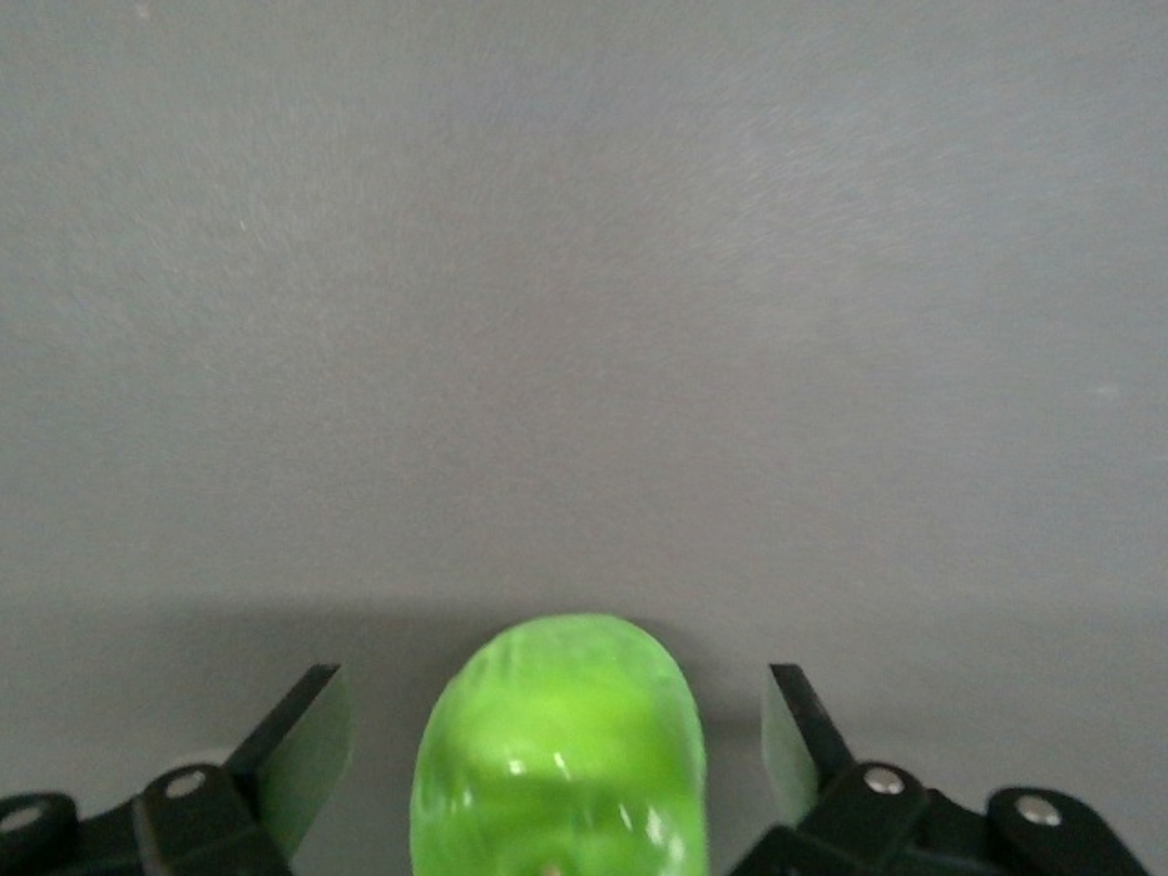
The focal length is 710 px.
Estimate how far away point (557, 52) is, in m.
0.198
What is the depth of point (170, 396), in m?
0.203
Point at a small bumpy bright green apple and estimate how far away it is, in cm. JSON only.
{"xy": [561, 758], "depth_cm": 13.8}
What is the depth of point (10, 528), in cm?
20.6
